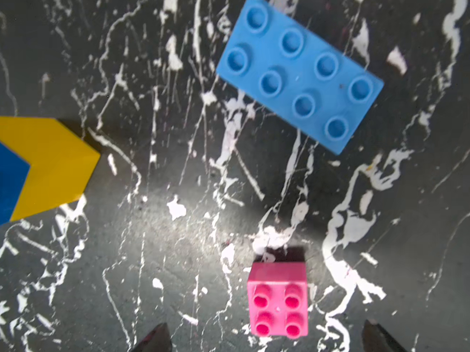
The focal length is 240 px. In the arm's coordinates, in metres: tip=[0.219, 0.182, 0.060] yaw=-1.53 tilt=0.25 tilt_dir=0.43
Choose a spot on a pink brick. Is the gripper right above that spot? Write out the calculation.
Pink brick: at (277, 281)
Where the gripper would land: (277, 287)
Offset right in the image ~ 0.000 m
Offset up in the image ~ 0.003 m
Image right, in the arm's axes = (cos(yaw), sin(yaw)) = (cos(-1.53), sin(-1.53)) = (0.041, -0.999)
Image up, in the arm's axes = (-sin(yaw), cos(yaw)) = (0.999, 0.041)
Move = offset right * image right + offset up * image up = 0.000 * (0.041, -0.999) + 0.003 * (0.999, 0.041) = (0.003, 0.000) m
New position = tip + move = (0.219, 0.182) + (0.003, 0.000) = (0.222, 0.182) m
Length of the move = sqrt(0.003**2 + 0.000**2) = 0.003 m
Lined up (within 0.02 m)? 0.003 < 0.02, so yes
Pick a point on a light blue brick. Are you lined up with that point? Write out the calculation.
Light blue brick: at (277, 61)
Where the gripper would land: (277, 287)
Offset right in the image ~ -0.001 m
Offset up in the image ~ 0.099 m
Image right, in the arm's axes = (cos(yaw), sin(yaw)) = (cos(-1.53), sin(-1.53)) = (0.041, -0.999)
Image up, in the arm's axes = (-sin(yaw), cos(yaw)) = (0.999, 0.041)
Move = offset right * image right + offset up * image up = -0.001 * (0.041, -0.999) + 0.099 * (0.999, 0.041) = (0.099, 0.005) m
New position = tip + move = (0.219, 0.182) + (0.099, 0.005) = (0.318, 0.187) m
Length of the move = sqrt(0.099**2 + 0.005**2) = 0.099 m
Lined up (within 0.02 m)? 0.099 >= 0.02, so no
